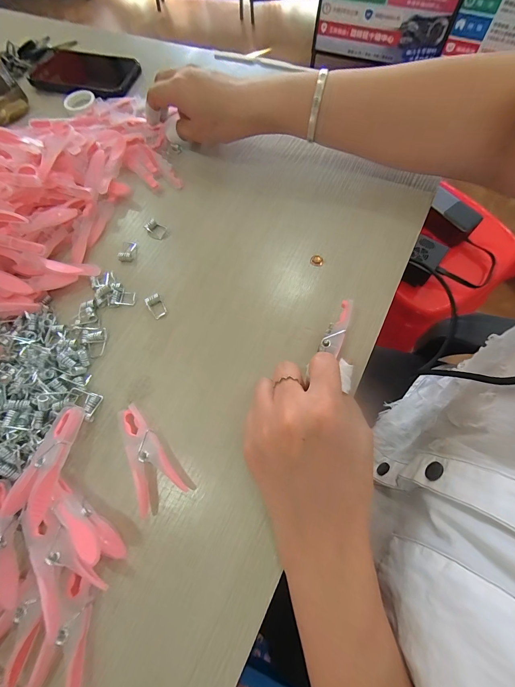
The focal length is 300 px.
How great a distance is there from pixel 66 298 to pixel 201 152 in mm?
224

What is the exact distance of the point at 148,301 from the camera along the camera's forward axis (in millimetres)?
274

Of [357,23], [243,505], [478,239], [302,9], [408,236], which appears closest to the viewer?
[243,505]

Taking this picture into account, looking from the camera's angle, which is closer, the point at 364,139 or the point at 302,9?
the point at 364,139

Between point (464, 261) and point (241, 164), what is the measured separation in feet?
1.649

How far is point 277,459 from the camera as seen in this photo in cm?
17.7

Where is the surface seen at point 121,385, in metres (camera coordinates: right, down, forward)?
(-0.115, 0.036, 0.252)

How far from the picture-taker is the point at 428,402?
0.329 m

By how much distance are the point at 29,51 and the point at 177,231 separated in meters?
0.425

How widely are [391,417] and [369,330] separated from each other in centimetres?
14.9

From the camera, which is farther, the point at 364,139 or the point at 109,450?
the point at 364,139

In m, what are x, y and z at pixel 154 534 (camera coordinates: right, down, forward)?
(-0.073, 0.135, 0.210)

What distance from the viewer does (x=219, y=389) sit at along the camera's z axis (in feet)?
0.821

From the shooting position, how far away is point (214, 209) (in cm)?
31.7

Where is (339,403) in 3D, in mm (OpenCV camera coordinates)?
(48, 35, 174)

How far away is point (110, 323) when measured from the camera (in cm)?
27.3

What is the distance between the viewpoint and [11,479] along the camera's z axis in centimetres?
22.2

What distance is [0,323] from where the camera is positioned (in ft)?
0.854

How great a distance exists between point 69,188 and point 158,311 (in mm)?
167

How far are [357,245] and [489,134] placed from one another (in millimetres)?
120

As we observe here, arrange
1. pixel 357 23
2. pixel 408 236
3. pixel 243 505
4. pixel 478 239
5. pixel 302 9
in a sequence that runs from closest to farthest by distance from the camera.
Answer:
pixel 243 505, pixel 408 236, pixel 478 239, pixel 357 23, pixel 302 9

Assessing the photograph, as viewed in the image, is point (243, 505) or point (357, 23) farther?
point (357, 23)

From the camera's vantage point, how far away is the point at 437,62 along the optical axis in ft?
0.741
